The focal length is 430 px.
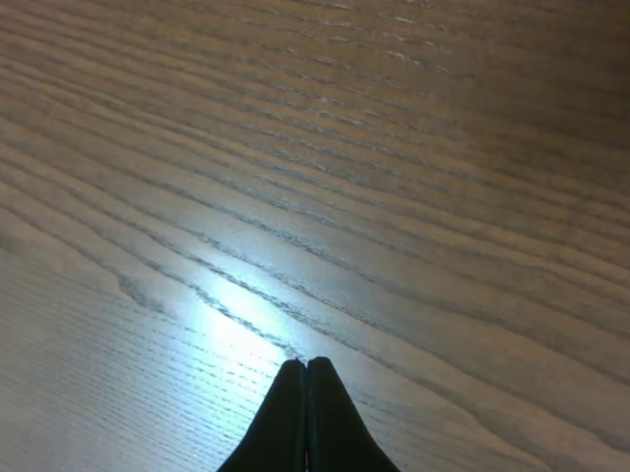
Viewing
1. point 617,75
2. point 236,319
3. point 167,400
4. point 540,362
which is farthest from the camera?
point 167,400

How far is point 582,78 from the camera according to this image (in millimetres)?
148

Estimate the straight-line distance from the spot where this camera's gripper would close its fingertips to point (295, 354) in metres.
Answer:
0.103

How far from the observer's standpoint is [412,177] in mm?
168

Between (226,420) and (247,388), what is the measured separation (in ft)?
0.076

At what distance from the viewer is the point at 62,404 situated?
0.240 m

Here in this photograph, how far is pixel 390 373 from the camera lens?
187 millimetres

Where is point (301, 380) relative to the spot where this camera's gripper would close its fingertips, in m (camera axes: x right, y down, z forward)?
(0.001, -0.006, -0.012)

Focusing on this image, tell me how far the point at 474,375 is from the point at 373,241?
2.74 inches

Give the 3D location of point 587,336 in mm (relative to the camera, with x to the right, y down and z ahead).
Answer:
(103, 38, 164)

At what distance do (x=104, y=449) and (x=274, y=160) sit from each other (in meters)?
0.195

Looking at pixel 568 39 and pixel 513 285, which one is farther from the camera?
pixel 513 285

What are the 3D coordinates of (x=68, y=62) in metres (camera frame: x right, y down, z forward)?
(-0.116, -0.082, 0.194)

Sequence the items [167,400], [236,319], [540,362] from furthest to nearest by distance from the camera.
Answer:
[167,400] → [236,319] → [540,362]

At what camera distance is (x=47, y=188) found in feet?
0.695

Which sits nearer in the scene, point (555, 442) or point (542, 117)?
point (542, 117)

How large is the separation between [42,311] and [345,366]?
17.0 centimetres

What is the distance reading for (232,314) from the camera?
0.655 ft

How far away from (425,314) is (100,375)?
17.7 cm

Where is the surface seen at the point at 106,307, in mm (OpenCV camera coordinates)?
(-108, 37, 218)

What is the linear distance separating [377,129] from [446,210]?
42 millimetres

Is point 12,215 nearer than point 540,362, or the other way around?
point 540,362

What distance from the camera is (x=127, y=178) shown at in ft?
0.653

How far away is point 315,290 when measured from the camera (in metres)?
0.187

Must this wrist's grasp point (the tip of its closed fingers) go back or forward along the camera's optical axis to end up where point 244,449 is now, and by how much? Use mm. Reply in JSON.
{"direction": "back", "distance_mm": 37}

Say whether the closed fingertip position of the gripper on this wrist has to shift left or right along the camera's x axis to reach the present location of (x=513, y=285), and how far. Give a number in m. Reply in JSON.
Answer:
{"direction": "right", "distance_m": 0.080}

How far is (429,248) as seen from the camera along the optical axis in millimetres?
172
